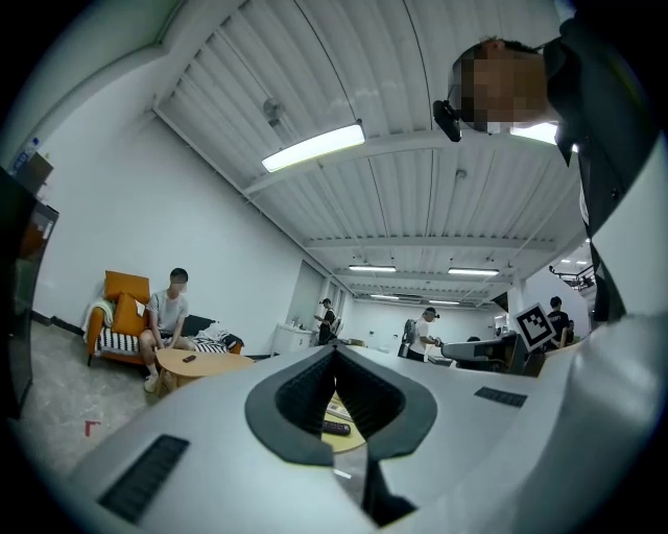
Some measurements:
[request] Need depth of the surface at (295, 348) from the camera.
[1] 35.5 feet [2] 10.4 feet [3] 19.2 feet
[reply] 2
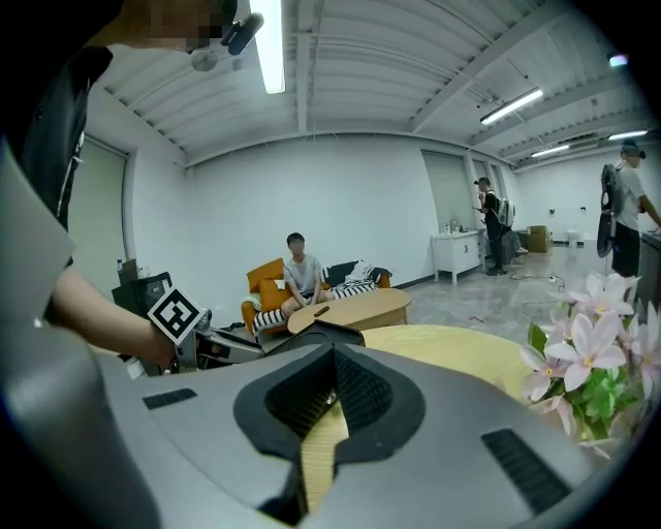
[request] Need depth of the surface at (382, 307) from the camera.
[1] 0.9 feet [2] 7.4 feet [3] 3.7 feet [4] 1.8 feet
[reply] 3
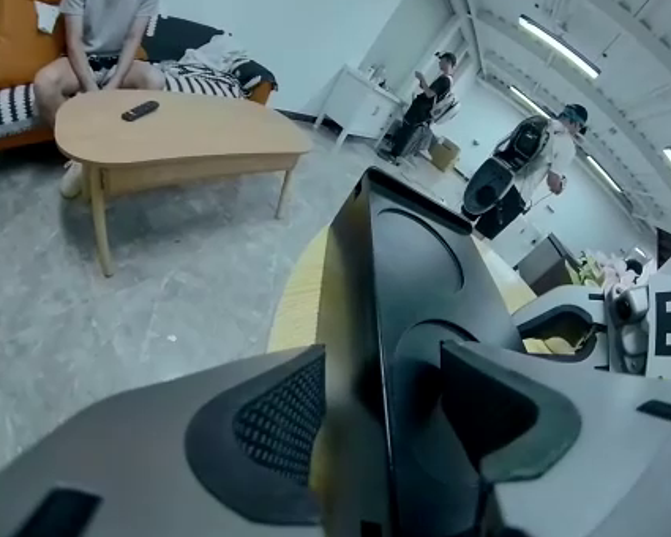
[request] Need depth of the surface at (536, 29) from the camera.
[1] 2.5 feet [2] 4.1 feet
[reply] 2
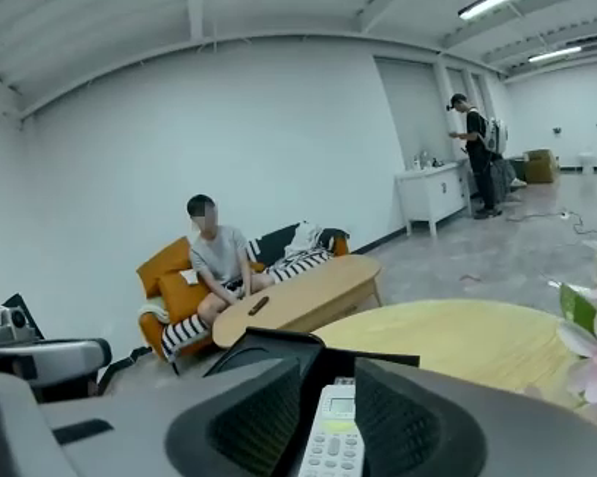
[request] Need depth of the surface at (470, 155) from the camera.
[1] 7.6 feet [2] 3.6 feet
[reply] 1
